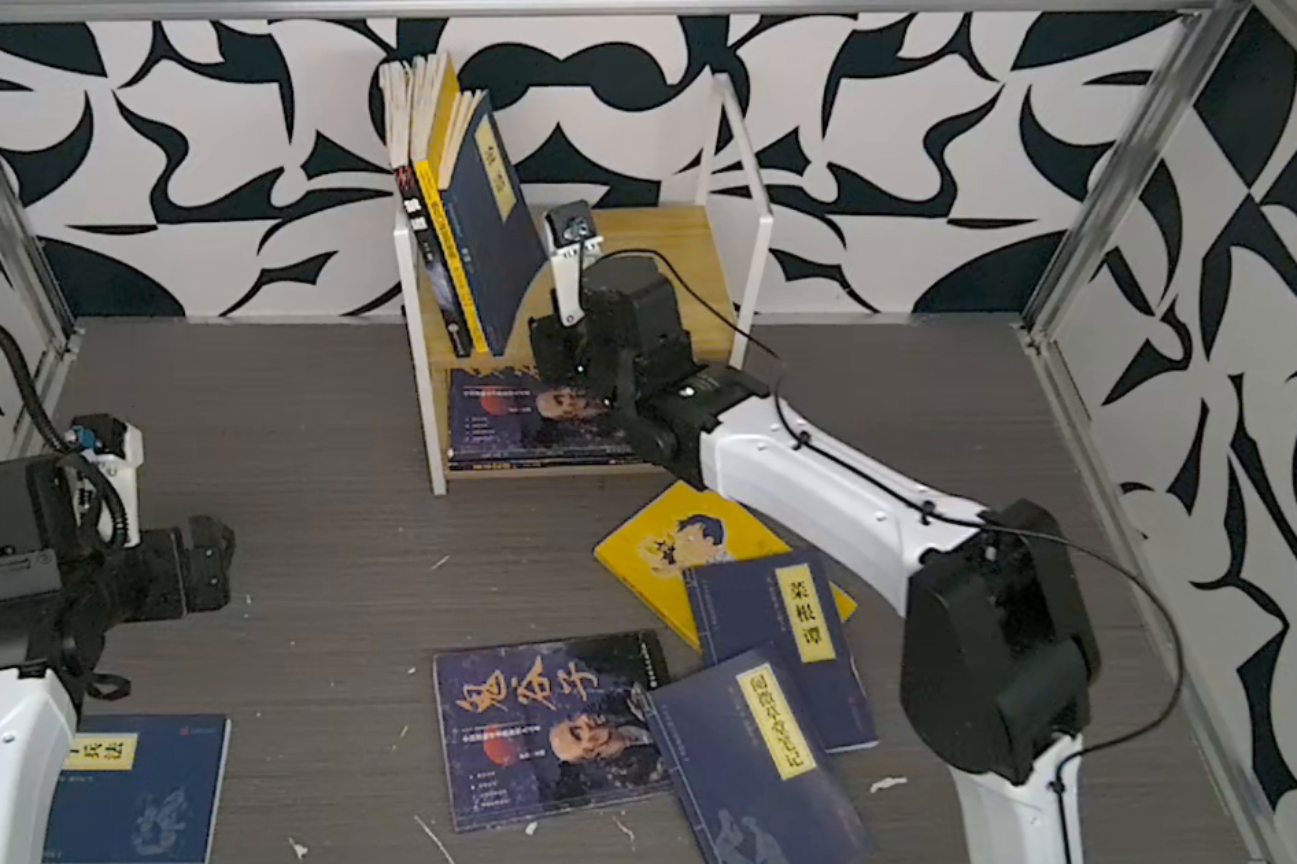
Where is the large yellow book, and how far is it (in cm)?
(439, 110), 81.7 cm
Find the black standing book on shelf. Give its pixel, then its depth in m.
(399, 126), 0.799 m
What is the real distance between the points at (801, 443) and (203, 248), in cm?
80.6
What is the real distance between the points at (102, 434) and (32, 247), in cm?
57.3
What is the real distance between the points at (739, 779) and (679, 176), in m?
0.636
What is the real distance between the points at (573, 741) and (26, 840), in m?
0.507
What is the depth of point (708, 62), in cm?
104.3
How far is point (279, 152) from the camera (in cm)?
110.9
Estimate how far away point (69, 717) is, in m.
0.554
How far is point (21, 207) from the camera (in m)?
1.154
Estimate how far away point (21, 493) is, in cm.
60.2
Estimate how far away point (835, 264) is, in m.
1.241
